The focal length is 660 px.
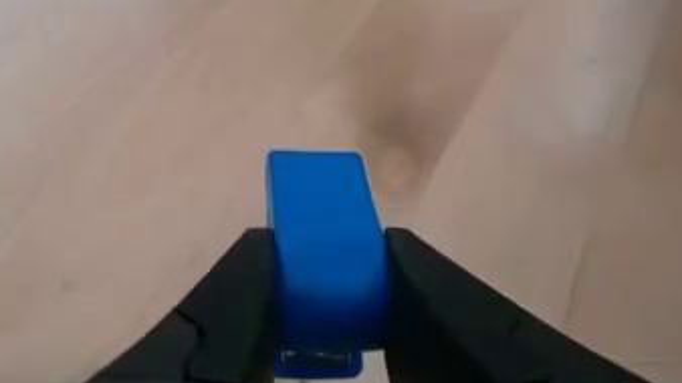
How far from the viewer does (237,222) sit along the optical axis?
7.17 inches

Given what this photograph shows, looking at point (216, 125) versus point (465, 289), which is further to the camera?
point (216, 125)

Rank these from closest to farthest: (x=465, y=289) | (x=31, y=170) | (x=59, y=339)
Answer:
(x=465, y=289)
(x=59, y=339)
(x=31, y=170)

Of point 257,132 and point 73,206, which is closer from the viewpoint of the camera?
point 73,206

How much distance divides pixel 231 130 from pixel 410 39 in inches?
2.94

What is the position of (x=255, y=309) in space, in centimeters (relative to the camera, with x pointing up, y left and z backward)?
(-1.4, 1.0, -7.6)

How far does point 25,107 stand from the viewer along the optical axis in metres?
0.191

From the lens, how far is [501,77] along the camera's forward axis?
0.744ft

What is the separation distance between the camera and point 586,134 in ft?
0.715

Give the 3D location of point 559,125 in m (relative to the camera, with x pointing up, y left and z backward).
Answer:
(0.022, -0.070, -0.219)

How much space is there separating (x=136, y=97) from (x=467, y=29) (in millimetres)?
119

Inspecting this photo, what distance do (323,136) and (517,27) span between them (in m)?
0.089

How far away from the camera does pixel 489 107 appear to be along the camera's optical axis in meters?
0.219

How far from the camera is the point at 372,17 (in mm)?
234

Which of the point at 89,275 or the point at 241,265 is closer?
the point at 241,265

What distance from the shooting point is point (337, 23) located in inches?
9.04

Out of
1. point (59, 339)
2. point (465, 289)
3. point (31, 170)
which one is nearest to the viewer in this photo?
point (465, 289)

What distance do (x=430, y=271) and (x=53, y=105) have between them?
0.487ft

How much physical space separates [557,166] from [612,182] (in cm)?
1.7

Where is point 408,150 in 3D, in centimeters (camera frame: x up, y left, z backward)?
(1.3, -2.0, -20.4)

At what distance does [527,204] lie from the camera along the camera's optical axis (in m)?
0.200

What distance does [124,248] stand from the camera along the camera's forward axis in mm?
173

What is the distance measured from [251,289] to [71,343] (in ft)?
0.320
